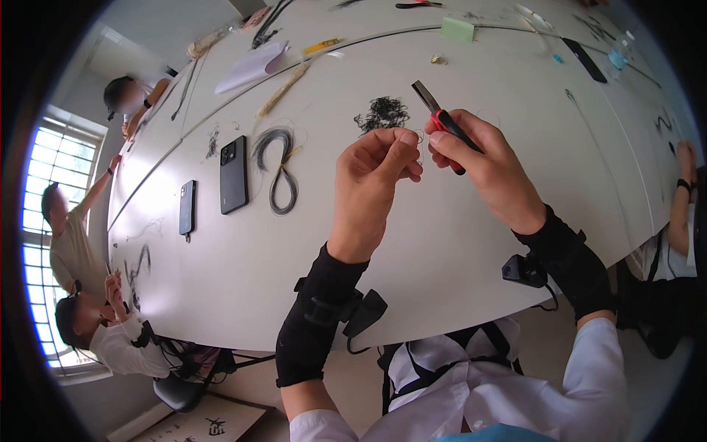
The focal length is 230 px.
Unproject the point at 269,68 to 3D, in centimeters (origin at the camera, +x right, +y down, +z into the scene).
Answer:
(-23.3, -38.8, 39.1)

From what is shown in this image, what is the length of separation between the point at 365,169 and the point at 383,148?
38 millimetres

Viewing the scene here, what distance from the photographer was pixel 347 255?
8.19 inches

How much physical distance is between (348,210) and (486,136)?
0.481 feet

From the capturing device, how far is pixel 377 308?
250 mm

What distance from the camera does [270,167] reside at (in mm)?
380

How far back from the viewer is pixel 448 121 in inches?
7.20

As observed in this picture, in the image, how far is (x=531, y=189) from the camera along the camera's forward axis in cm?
16.6

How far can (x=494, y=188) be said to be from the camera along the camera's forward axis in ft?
0.544

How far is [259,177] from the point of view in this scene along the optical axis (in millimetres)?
386

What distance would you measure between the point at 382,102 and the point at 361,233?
0.894 feet

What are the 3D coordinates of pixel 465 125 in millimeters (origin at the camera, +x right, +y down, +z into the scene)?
(97, -107, 192)

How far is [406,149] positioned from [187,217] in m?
0.520

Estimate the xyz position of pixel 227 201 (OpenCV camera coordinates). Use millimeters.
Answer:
(-281, -62, 386)

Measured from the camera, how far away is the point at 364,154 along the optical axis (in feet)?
0.708

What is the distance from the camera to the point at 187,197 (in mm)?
420

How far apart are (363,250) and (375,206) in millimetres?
46
